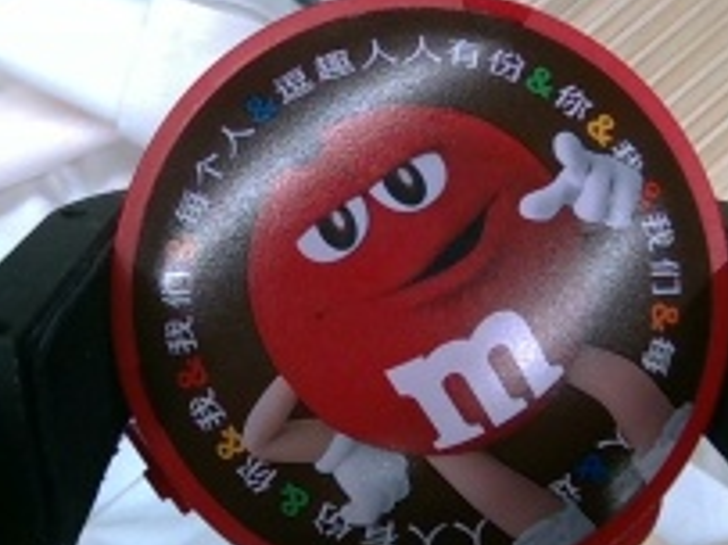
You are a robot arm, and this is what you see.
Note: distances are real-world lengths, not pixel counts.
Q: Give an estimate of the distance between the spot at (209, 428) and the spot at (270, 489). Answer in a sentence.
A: The actual distance between the spot at (209, 428) and the spot at (270, 489) is close to 0.9 cm.
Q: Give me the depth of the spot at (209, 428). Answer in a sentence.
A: Along the camera's viewing axis, the spot at (209, 428) is 8.4 cm out.
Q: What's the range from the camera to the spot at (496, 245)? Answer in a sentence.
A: Measured from the camera, the spot at (496, 245) is 8.4 cm away.
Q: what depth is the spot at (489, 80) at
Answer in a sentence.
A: The distance between the lens and the spot at (489, 80) is 8.3 cm.
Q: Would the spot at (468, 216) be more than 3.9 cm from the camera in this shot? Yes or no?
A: Yes
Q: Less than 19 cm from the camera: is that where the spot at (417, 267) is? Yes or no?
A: Yes
